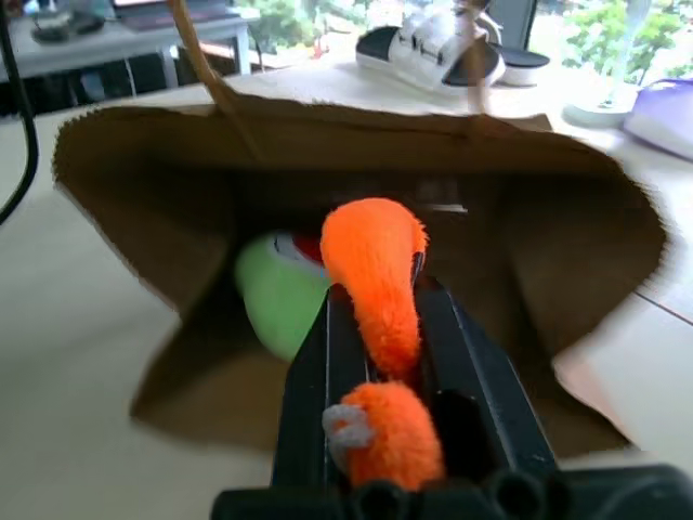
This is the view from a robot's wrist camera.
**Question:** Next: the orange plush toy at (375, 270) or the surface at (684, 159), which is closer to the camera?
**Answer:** The orange plush toy at (375, 270).

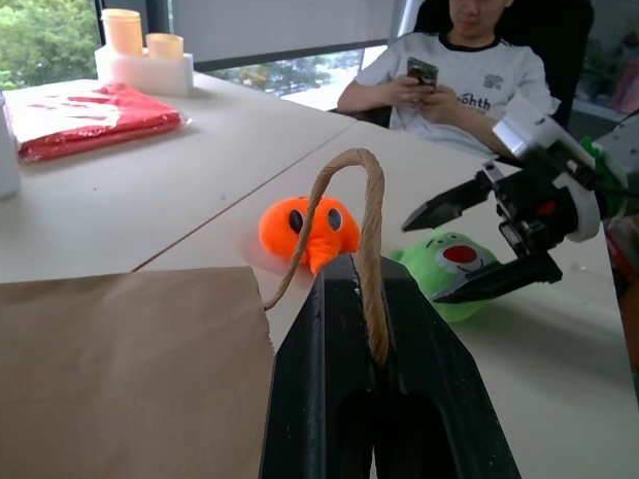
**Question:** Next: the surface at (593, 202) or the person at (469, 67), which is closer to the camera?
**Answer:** The surface at (593, 202).

